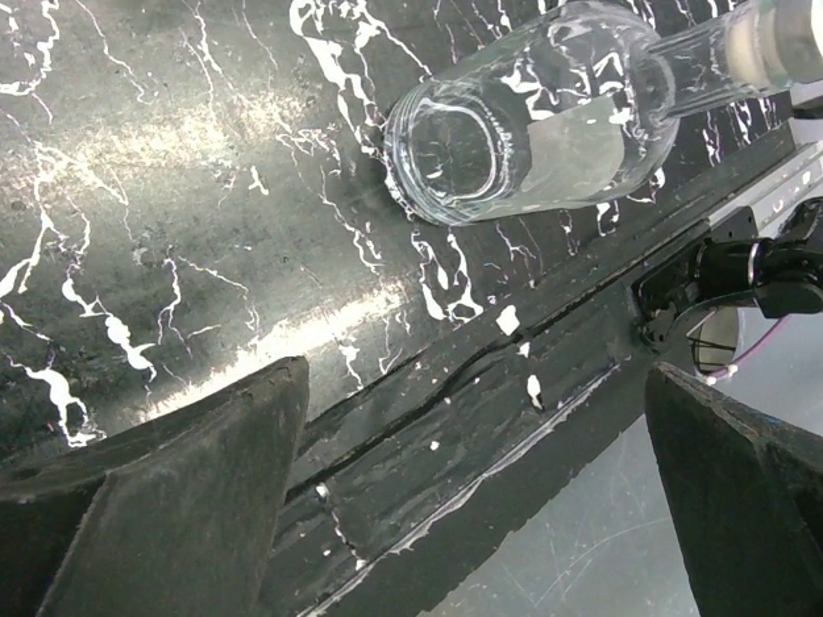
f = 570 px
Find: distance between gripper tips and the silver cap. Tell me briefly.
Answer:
15.0cm in a straight line.
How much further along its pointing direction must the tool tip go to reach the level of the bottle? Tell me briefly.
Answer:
About 13.6cm.
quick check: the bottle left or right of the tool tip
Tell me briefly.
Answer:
From what I can see, right.
